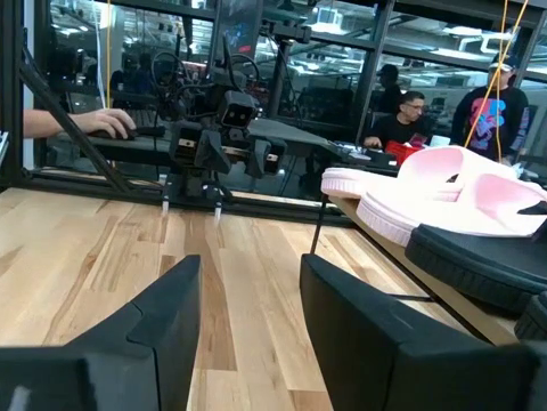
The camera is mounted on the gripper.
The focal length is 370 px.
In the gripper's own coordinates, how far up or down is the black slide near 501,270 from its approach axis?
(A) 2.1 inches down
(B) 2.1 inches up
(A)

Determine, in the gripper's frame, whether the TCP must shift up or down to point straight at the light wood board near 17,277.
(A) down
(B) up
(A)

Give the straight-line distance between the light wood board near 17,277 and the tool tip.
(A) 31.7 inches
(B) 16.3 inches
(B)

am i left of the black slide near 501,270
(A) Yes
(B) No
(A)

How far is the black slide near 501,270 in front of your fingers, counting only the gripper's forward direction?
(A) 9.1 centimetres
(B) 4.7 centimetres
(A)

